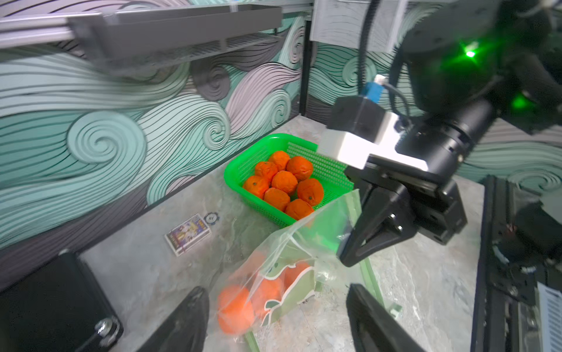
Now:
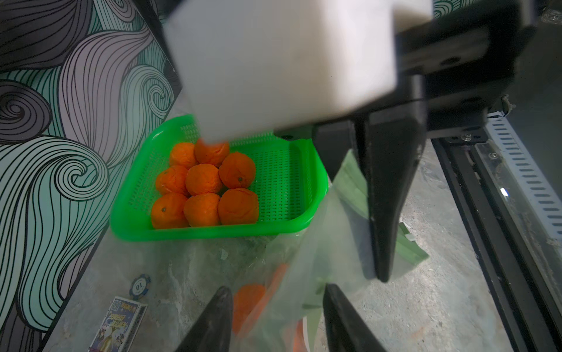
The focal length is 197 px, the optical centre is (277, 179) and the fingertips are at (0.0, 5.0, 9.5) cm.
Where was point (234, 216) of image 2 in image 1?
[295, 216]
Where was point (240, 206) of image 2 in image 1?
[302, 213]
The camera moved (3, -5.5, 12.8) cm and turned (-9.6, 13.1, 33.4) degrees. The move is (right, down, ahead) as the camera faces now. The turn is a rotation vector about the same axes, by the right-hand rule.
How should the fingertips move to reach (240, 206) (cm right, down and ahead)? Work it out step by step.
In image 1: (302, 213)
Lens distortion: small
With the camera's turn undone = (302, 213) rotated by (9.6, -13.1, -33.4) degrees = (264, 175)
Parallax in y = 175 - 206 = -31 px
Pixels from centre = 175 - 179 = -4 px
Depth = (focal length · move down - pixels from centre · move ahead) / parallax = (197 · (-5.5) - (-4) · 12.8) / (-31) = (-1083.5 - (-51.2)) / (-31) = -1032.3 / (-31) = 33.3 cm
Right of the camera ≈ -6.3 cm
Down from the camera ≈ 4.4 cm
From the fingertips = (right, down, depth) - fingertips = (-6.3, 4.4, 33.3) - (0.0, 5.0, 9.5) = (-6.3, -0.6, 23.8) cm
Would the fingertips close on that exact spot? no
